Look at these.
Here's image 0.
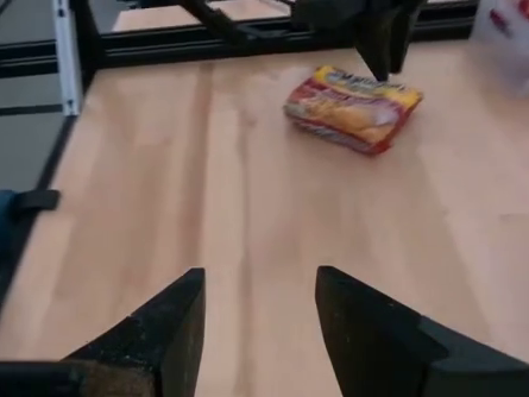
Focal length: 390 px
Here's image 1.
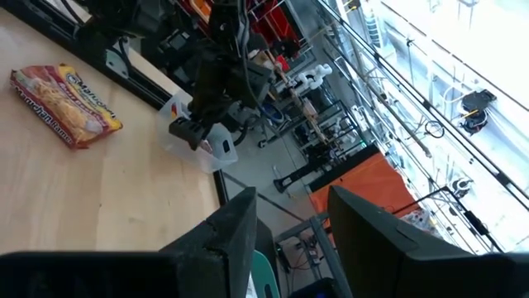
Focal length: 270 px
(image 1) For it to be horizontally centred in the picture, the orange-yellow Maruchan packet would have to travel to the right.
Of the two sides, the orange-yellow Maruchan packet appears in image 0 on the right.
